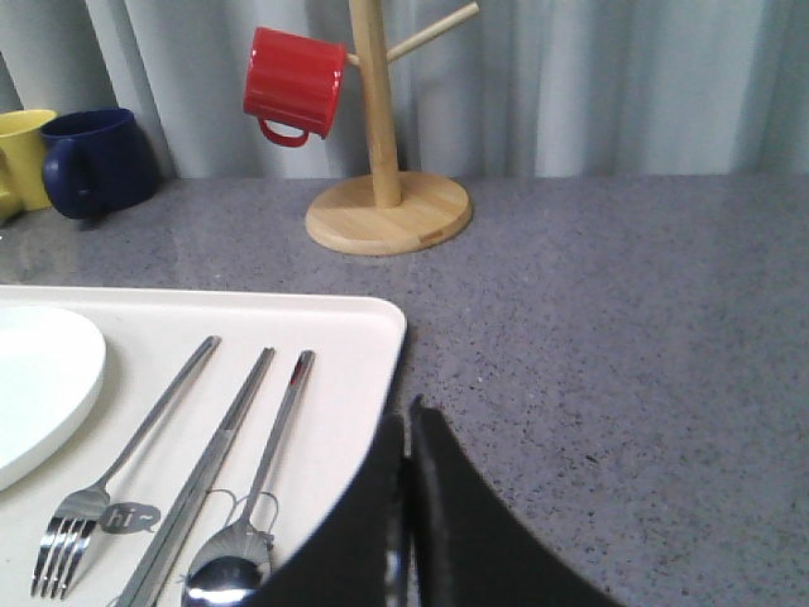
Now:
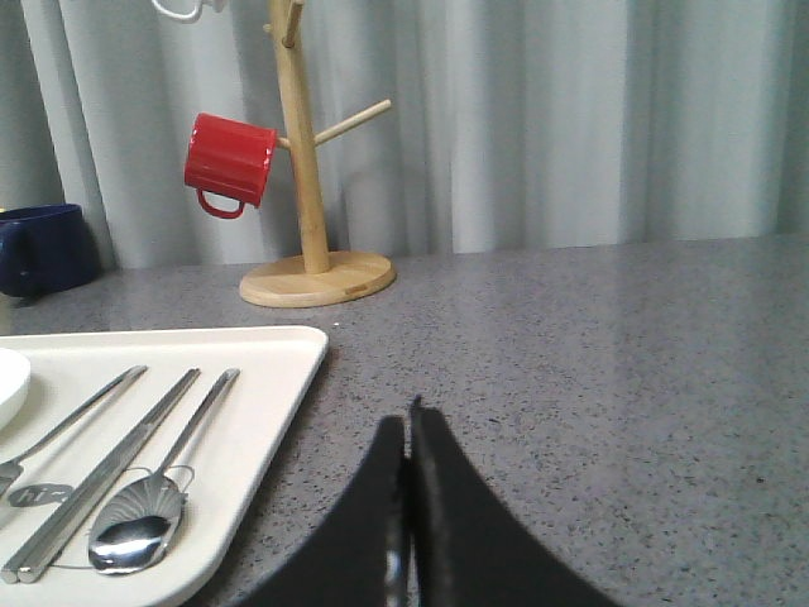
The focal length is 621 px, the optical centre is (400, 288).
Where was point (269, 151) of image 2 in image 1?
[338, 73]
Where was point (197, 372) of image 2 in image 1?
[272, 352]
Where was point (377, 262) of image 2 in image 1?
[452, 194]
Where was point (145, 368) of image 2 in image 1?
[219, 340]
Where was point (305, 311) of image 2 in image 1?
[377, 262]
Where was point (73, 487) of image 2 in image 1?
[161, 514]
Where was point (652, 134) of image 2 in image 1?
[794, 43]
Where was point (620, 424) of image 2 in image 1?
[733, 480]
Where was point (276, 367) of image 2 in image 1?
[352, 350]
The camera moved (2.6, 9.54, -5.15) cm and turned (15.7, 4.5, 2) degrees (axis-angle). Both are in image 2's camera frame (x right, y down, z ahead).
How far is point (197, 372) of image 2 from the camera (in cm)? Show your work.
Match in image 1: (272, 352)
Lens distortion: small
Without the rotation = (272, 352) rotated by (-15.7, -4.5, -2) degrees = (214, 543)
Shift in y = 543 − 372 = 171 px
Pixels from centre = 543 − 288 = 255 px
Depth = (focal length × move down − pixels from centre × move ahead) / shift = (621 × 9.54 − 255 × (-5.15)) / 171 = (5924.34 − (-1313.25)) / 171 = 7237.59 / 171 = 42.3 cm
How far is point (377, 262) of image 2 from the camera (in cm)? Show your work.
Match in image 1: (452, 194)
Lens distortion: small
Without the rotation = (452, 194) rotated by (-15.7, -4.5, -2) degrees = (402, 364)
Shift in y = 364 − 262 = 102 px
Pixels from centre = 364 − 288 = 76 px
Depth = (focal length × move down − pixels from centre × move ahead) / shift = (621 × 9.54 − 76 × (-5.15)) / 102 = (5924.34 − (-391.4)) / 102 = 6315.74 / 102 = 61.9 cm
